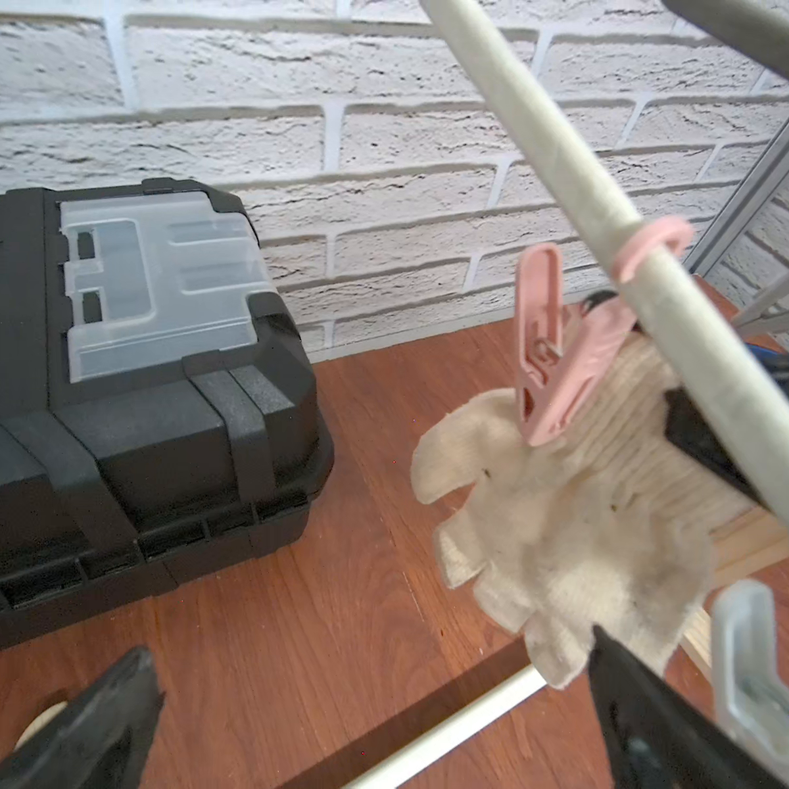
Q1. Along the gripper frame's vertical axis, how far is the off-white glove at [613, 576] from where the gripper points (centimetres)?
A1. 2.6 down

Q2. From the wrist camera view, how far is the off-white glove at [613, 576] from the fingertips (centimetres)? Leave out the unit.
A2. 9.4

